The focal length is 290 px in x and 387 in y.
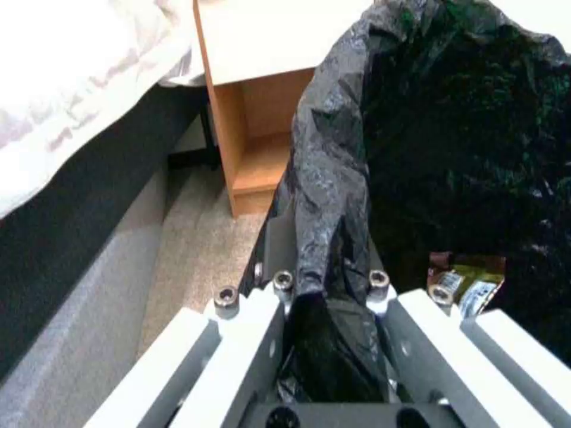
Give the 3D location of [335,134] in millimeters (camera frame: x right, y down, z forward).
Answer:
(20, -24, 116)

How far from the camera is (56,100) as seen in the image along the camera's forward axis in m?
0.295

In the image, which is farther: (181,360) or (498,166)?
(498,166)

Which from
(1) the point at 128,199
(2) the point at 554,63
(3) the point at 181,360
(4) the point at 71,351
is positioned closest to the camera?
(3) the point at 181,360

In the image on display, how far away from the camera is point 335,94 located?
121 mm

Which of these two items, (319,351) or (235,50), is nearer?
(319,351)

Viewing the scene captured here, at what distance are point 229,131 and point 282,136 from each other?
0.257 metres

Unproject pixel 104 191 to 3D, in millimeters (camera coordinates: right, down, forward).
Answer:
(-274, -25, 441)

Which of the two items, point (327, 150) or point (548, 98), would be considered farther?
point (548, 98)

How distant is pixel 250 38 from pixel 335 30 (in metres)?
0.180

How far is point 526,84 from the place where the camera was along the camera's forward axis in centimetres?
16.6

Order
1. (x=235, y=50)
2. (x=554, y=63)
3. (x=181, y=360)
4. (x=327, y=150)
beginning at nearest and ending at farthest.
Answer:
(x=181, y=360), (x=327, y=150), (x=554, y=63), (x=235, y=50)

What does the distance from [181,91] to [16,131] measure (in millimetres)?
519

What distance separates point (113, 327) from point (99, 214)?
0.133m

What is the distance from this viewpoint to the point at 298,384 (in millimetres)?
93

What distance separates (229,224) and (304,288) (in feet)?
2.359

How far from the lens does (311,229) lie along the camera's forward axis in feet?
0.314

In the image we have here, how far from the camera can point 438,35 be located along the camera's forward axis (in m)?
0.155

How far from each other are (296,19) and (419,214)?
0.495 meters

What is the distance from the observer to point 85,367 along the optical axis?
37.2cm

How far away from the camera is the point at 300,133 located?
0.393 feet

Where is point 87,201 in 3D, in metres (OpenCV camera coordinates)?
(-0.275, -0.013, 0.402)

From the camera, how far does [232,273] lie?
2.132ft
